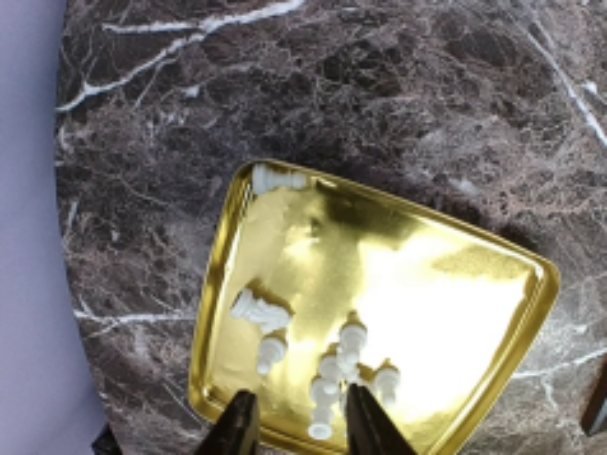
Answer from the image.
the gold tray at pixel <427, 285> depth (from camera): 0.154 meters
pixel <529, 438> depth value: 0.157 meters
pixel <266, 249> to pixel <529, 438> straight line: 0.230 meters
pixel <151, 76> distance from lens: 0.166 meters
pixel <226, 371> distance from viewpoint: 0.191 meters
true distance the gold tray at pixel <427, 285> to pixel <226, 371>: 0.132 meters
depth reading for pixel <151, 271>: 0.191 meters
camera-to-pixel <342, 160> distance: 0.153 meters
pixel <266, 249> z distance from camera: 0.168 meters
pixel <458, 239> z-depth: 0.146 meters
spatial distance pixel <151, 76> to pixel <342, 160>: 0.124 meters
